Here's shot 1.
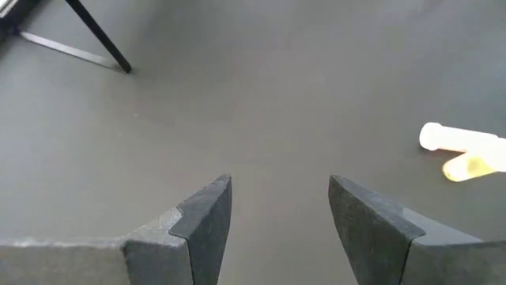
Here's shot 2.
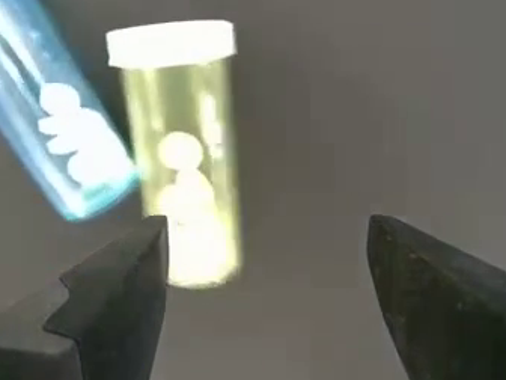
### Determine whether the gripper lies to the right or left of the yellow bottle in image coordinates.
right

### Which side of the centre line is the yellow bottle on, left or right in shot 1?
right

